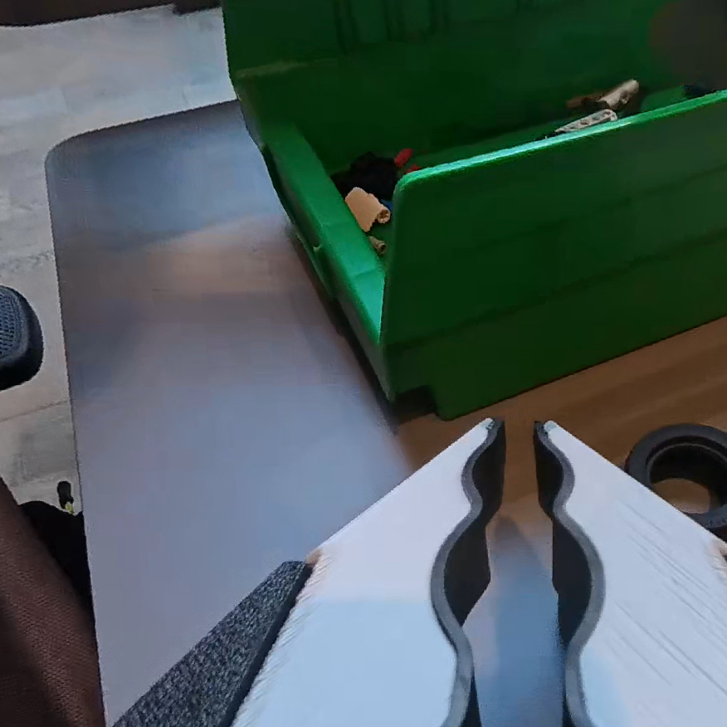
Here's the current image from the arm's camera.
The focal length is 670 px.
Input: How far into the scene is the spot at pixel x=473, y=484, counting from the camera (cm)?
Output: 11.1 cm
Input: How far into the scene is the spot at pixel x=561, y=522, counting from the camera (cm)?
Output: 9.6 cm
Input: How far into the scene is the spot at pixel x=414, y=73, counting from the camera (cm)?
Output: 36.8 cm
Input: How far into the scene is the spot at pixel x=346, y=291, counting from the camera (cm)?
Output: 24.2 cm
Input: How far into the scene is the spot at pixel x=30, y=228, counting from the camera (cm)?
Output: 186.5 cm
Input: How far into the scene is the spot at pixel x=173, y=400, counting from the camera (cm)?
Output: 28.9 cm
